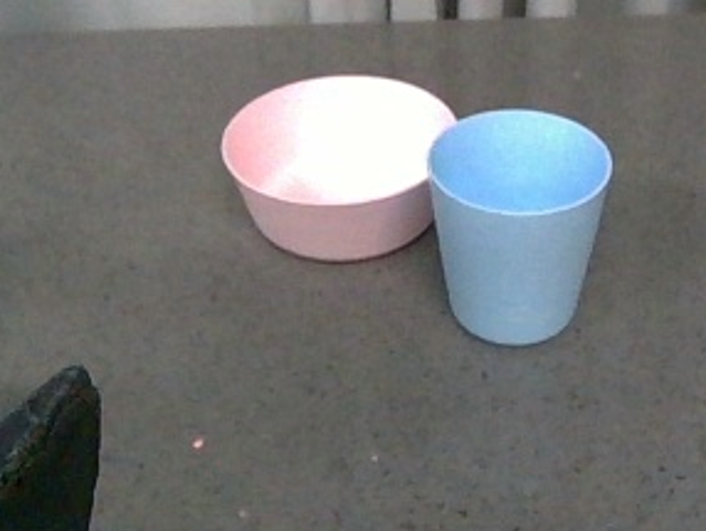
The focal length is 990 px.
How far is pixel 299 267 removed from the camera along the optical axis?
0.49 meters

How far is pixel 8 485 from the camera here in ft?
0.28

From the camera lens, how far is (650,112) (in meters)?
0.59

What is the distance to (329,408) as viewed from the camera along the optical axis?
42.0cm

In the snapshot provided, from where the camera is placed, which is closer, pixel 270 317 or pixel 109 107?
pixel 270 317

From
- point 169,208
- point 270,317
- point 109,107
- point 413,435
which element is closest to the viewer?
point 413,435

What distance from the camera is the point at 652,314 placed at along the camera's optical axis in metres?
0.45

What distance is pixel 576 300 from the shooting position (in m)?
0.44

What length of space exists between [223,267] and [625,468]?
218 mm

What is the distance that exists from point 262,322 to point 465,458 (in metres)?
0.12

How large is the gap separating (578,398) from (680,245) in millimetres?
123

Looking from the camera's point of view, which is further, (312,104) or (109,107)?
(109,107)

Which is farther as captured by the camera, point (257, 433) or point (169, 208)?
point (169, 208)

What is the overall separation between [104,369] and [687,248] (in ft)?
0.94

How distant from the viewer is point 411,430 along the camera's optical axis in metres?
0.41

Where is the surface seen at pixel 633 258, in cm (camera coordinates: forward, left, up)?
(48.5, -14.0, 0.4)

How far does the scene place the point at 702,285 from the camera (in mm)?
465

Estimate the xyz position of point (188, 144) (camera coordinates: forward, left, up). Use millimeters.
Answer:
(592, 97, 73)

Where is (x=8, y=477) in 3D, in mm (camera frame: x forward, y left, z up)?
(84, 28, -17)

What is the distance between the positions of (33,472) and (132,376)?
0.36m

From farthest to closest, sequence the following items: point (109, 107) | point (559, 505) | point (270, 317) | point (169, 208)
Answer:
point (109, 107)
point (169, 208)
point (270, 317)
point (559, 505)

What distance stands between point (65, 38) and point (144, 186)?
220 millimetres

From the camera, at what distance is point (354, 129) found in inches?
21.83
